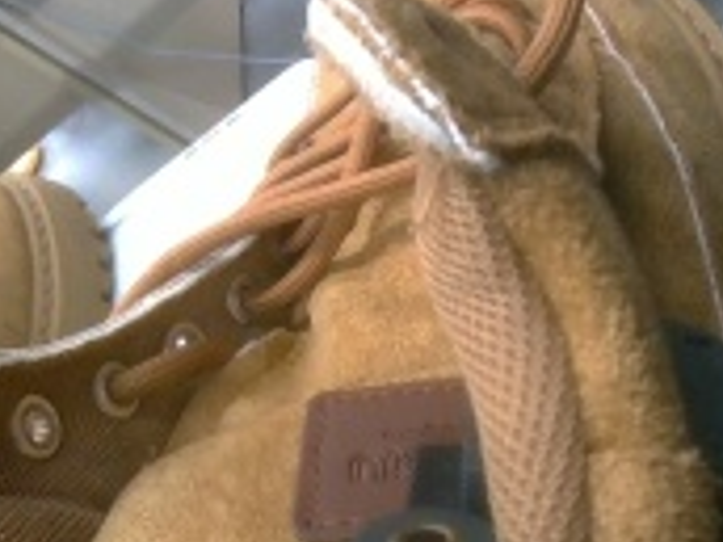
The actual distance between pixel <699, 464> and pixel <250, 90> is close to 214 cm.
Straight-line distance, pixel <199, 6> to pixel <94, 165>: 52 cm.
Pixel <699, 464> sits 7 cm from the camera.
